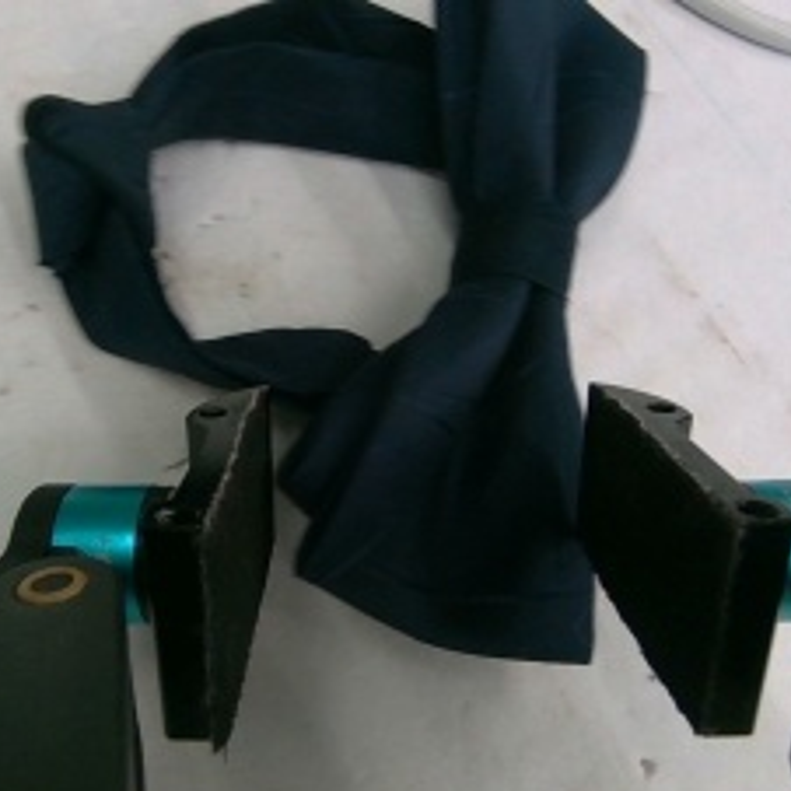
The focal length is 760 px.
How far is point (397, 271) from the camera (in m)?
0.14
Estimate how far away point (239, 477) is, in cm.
7.9
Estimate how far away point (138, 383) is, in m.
0.12
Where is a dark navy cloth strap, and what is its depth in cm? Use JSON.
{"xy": [428, 467], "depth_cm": 11.0}
